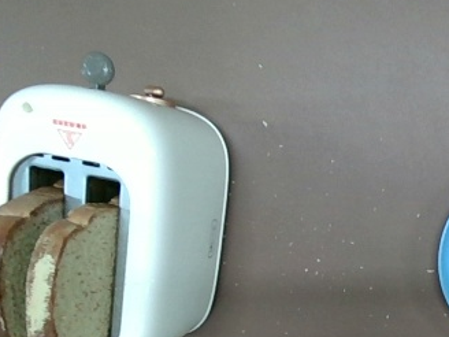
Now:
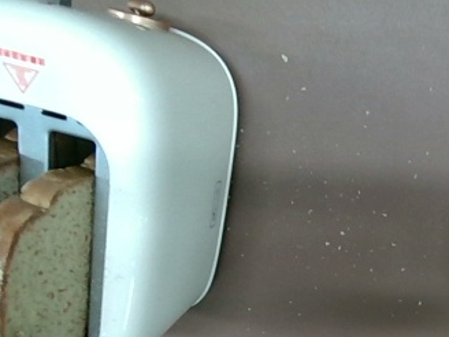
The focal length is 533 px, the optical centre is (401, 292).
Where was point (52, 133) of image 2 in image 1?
[89, 178]
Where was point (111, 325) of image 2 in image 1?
[129, 325]
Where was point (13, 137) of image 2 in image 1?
[59, 185]
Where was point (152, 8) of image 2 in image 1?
[162, 92]
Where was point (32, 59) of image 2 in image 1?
[77, 125]
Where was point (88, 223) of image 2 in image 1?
[113, 243]
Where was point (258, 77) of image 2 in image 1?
[244, 139]
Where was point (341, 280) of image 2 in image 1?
[320, 300]
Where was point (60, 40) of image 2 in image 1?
[98, 111]
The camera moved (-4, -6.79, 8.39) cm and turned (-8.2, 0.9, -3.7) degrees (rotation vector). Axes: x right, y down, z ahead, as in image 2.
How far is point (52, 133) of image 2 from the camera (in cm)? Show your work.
Match in image 1: (89, 178)
Lens distortion: small
Corrected for the turn = (89, 178) rotated by (8.2, -0.9, 3.7) degrees = (74, 72)
Disparity in y = 72 - 133 = -61 px
Pixels from centre = 72 - 292 = -220 px
Depth = (focal length * move down - pixels from centre * move ahead) / disparity = (533 * (-6.79) - (-220) * 8.39) / (-61) = (-3619.07 - (-1845.8)) / (-61) = -1773.27 / (-61) = 29.1 cm
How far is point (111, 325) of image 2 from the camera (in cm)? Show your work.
Match in image 1: (129, 325)
Lens distortion: small
Corrected for the turn = (129, 325) rotated by (8.2, -0.9, 3.7) degrees = (118, 230)
Disparity in y = 230 - 325 = -95 px
Pixels from centre = 230 - 292 = -62 px
Depth = (focal length * move down - pixels from centre * move ahead) / disparity = (533 * (-6.79) - (-62) * 8.39) / (-95) = (-3619.07 - (-520.18)) / (-95) = -3098.89 / (-95) = 32.6 cm
